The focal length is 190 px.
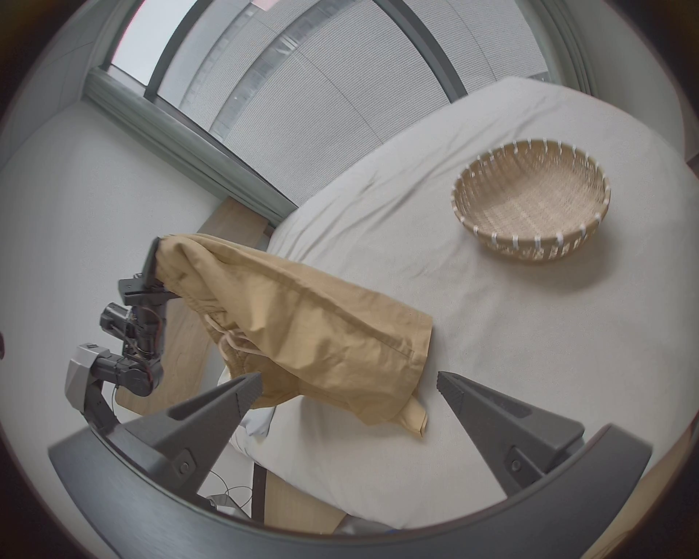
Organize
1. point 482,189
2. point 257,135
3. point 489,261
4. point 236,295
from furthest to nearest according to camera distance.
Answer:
point 257,135 > point 482,189 > point 489,261 > point 236,295

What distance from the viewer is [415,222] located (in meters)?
0.445

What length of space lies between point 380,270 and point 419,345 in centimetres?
23.1

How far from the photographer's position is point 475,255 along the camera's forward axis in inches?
11.65

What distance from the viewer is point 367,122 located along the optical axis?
3.128 feet

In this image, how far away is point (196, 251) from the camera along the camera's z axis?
0.207 meters

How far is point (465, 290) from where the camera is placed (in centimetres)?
28.4

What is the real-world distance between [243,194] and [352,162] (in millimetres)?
840

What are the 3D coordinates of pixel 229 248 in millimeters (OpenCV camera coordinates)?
(-164, -44, 231)

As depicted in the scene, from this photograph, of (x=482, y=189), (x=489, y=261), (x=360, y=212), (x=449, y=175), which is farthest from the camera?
(x=360, y=212)

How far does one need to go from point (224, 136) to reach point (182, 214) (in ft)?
2.126

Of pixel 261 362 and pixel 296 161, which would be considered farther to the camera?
pixel 296 161

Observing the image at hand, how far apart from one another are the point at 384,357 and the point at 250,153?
5.135ft

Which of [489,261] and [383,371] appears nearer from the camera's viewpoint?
[383,371]

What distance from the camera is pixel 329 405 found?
35.1cm

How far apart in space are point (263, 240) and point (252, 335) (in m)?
1.425

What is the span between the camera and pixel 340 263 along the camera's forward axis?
1.915 feet

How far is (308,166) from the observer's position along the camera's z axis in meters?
1.199

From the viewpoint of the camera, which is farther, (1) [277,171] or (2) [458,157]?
(1) [277,171]

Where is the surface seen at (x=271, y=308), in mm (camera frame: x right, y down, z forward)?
(-97, 35, 225)

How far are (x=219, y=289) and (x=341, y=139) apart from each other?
49.31 inches

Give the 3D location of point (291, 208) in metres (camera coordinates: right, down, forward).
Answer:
(-0.448, -0.565, 1.397)

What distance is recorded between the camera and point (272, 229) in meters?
1.504
